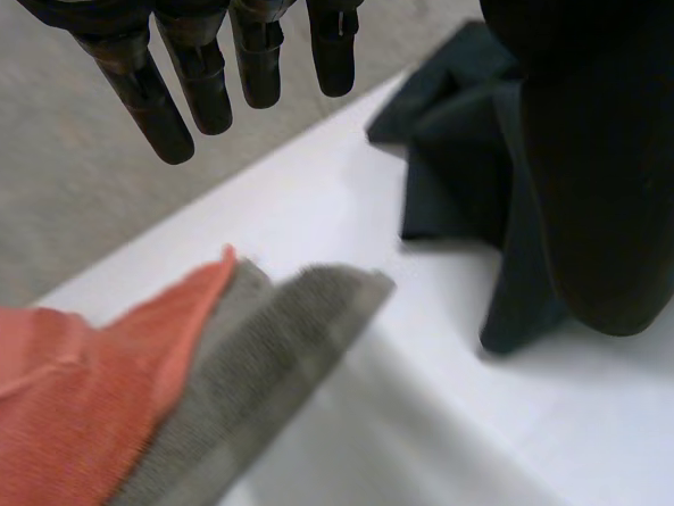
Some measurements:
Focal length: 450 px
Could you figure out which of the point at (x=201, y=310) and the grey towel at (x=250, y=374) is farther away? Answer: point at (x=201, y=310)
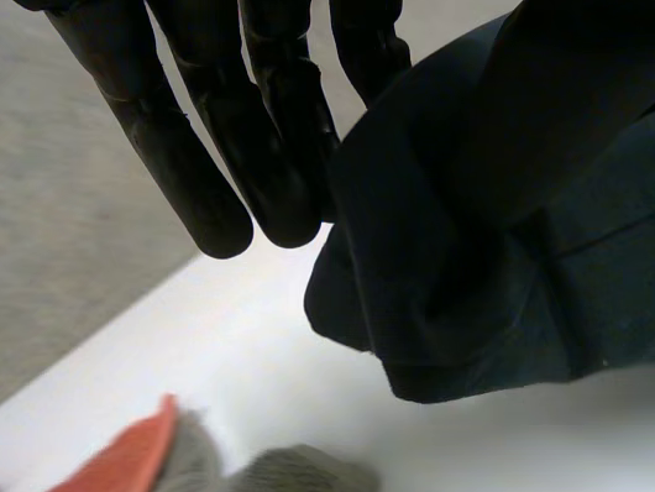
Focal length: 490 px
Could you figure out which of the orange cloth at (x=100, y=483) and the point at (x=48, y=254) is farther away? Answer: point at (x=48, y=254)
